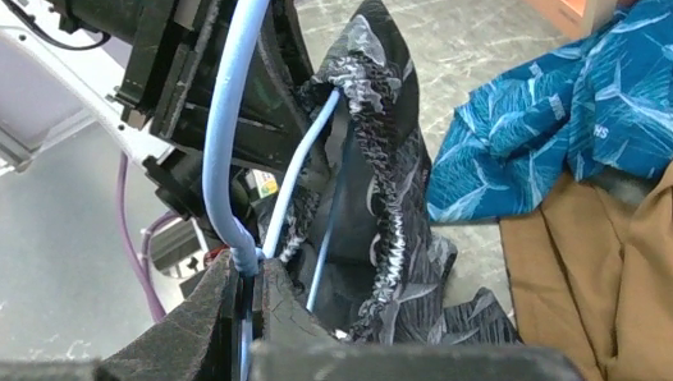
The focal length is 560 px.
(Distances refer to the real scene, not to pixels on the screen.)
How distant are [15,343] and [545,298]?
1.873 feet

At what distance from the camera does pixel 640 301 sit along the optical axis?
46.6cm

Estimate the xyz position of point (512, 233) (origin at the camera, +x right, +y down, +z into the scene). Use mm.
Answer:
(162, 40, 539)

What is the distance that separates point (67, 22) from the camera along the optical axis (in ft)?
0.772

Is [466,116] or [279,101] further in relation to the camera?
[466,116]

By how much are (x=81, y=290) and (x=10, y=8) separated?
330 millimetres

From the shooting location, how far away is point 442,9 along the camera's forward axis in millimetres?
705

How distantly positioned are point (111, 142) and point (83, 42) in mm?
286

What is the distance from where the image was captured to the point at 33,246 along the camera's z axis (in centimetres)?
67.2

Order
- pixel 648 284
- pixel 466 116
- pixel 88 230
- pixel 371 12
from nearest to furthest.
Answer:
pixel 371 12 < pixel 648 284 < pixel 466 116 < pixel 88 230

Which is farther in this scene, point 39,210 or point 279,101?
point 39,210

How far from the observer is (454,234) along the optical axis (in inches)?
21.86

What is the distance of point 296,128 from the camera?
0.250 m

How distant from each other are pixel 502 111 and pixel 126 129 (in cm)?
35.3

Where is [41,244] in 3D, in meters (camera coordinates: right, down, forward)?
(-0.377, 0.069, 0.670)

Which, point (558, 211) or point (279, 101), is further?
point (558, 211)

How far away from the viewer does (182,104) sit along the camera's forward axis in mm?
234

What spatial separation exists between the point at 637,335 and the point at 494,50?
0.341 metres

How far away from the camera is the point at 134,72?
223 millimetres

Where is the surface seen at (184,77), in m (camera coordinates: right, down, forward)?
(-0.064, -0.047, 0.227)

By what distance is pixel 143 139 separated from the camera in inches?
18.83

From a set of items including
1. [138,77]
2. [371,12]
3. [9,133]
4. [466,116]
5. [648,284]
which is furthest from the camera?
[9,133]

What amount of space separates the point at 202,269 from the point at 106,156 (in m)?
0.242
